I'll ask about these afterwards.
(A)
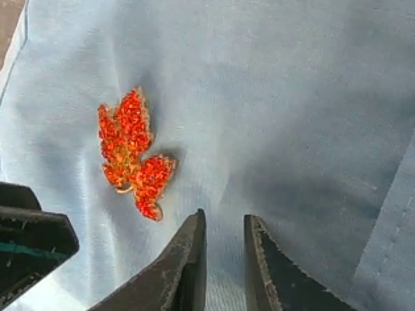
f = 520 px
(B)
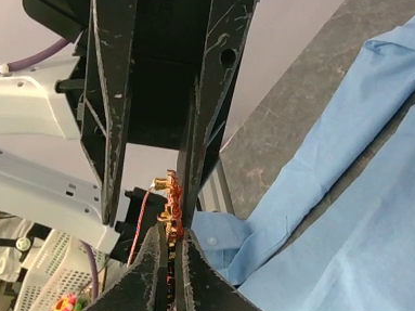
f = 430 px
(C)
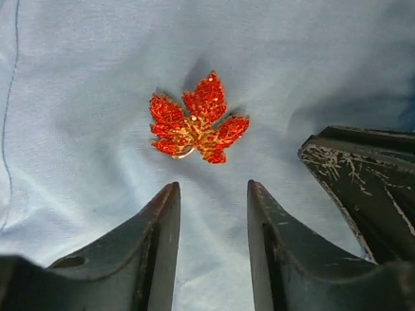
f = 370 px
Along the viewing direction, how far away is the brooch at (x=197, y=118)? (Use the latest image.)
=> It's 0.169 m away.
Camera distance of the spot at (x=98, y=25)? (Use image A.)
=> The spot at (x=98, y=25) sits about 0.185 m away.
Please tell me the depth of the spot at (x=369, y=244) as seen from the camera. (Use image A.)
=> The spot at (x=369, y=244) sits about 0.116 m away.
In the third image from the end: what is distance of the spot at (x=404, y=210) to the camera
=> Its depth is about 0.110 m.
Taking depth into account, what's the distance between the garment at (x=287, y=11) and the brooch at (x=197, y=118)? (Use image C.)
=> I'd say 0.060 m.
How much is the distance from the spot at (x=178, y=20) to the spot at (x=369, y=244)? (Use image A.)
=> 0.090 m or so.
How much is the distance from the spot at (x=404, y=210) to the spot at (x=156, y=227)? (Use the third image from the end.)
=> They're about 0.095 m apart.
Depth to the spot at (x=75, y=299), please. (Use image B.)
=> About 0.865 m from the camera.
